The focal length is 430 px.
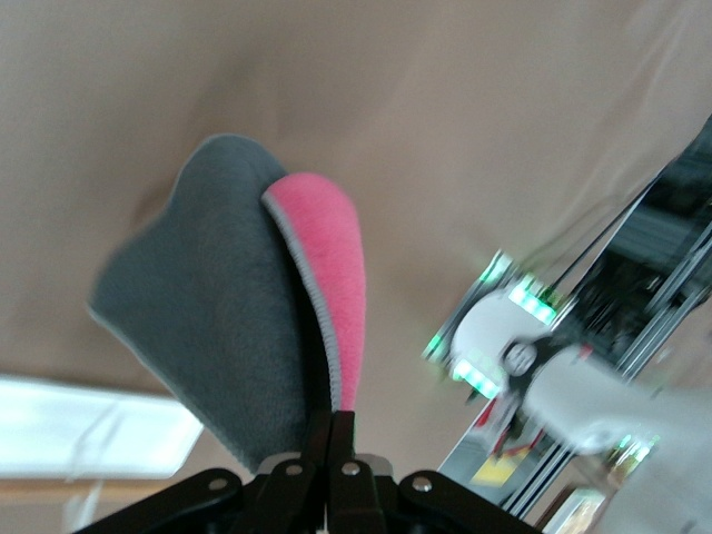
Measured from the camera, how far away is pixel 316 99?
1.382 feet

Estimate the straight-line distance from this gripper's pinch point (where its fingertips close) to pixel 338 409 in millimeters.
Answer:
9

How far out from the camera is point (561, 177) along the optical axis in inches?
25.65

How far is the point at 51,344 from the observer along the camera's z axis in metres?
0.402

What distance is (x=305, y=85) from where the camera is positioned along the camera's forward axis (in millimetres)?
411

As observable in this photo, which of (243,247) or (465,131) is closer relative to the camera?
(243,247)

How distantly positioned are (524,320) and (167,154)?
514 mm

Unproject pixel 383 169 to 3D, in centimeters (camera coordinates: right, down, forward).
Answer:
(2.7, -11.7, 49.5)

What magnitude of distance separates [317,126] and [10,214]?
0.274 metres

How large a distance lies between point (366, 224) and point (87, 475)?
426 mm

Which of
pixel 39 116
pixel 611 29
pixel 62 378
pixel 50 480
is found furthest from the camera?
pixel 611 29

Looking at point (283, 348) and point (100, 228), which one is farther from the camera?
point (100, 228)

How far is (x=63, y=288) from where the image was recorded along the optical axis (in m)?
0.386

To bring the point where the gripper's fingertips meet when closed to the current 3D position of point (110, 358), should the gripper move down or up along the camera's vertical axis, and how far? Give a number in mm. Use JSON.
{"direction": "down", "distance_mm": 27}

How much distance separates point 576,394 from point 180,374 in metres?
0.502

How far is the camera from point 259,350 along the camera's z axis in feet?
0.599

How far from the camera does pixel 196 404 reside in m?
0.178

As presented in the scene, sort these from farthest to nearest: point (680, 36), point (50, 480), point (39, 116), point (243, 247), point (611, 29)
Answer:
point (680, 36)
point (611, 29)
point (50, 480)
point (39, 116)
point (243, 247)

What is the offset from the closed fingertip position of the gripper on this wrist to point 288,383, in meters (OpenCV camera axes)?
(-0.018, -0.017, 0.011)

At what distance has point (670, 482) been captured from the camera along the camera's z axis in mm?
444

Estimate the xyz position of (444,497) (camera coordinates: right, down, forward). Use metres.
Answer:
(0.020, 0.054, 0.103)

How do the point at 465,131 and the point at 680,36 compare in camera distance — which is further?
the point at 680,36

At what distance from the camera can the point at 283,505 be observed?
96 mm

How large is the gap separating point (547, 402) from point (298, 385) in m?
0.484

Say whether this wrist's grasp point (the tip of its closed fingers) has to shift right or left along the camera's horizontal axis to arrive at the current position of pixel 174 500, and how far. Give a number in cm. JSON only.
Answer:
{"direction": "left", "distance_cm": 3.4}

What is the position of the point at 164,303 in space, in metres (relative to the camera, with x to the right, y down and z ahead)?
(-0.095, 0.015, 0.209)

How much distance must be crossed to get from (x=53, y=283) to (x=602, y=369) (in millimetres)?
617
